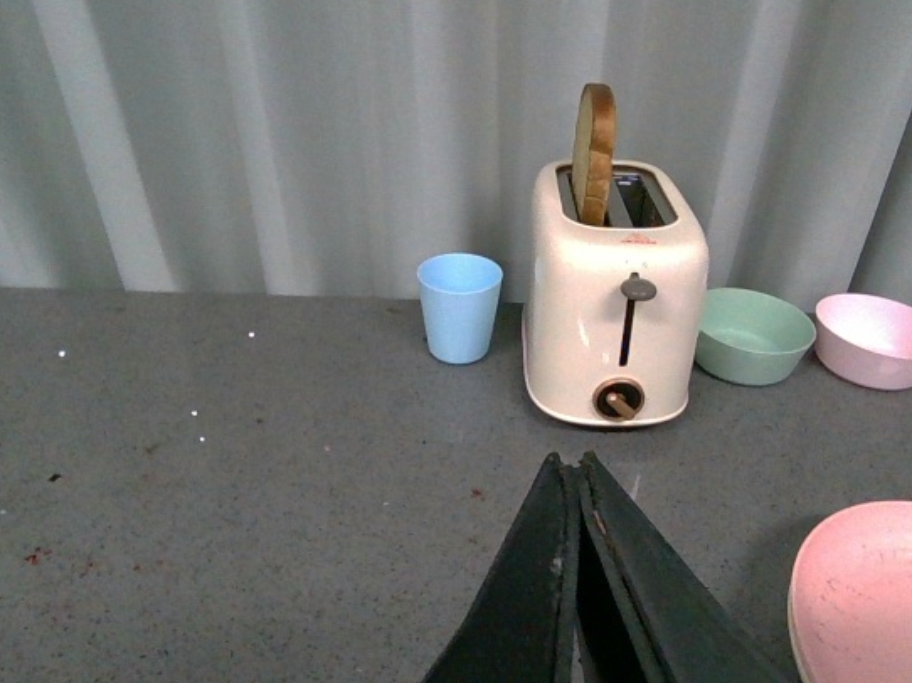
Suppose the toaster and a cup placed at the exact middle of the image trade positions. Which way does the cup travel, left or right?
right

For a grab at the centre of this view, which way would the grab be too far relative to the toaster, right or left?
left

